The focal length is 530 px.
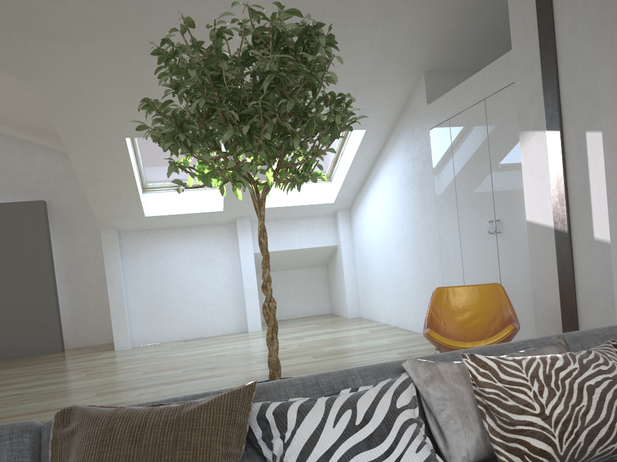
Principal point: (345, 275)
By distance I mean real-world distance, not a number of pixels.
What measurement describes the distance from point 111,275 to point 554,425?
711 cm

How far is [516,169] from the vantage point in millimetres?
4248

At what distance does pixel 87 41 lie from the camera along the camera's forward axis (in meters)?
4.36

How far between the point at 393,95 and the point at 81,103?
3140 mm

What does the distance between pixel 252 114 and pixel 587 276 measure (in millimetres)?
2483

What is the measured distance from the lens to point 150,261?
772cm

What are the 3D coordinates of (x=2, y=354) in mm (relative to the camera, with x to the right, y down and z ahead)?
(-4922, 1139, 7665)

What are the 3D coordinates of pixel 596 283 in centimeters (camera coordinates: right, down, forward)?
(157, 5, 335)

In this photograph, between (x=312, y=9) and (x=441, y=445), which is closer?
(x=441, y=445)

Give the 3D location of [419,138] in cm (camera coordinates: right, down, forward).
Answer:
(81, -150, 586)

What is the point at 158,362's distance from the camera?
6187mm

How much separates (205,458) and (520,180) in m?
3.56

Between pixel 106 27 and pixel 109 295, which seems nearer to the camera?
pixel 106 27

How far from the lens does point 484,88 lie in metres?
4.55

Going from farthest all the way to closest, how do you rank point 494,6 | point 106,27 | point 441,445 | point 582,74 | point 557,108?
point 494,6, point 106,27, point 557,108, point 582,74, point 441,445

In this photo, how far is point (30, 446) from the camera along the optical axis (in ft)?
4.73

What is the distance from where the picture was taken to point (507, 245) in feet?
14.7

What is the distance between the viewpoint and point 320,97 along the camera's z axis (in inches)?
73.8

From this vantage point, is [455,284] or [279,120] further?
[455,284]

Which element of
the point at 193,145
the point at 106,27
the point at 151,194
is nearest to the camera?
the point at 193,145

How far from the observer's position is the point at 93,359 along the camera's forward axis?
271 inches

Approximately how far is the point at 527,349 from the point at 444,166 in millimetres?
3758

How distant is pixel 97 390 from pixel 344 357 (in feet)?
7.73
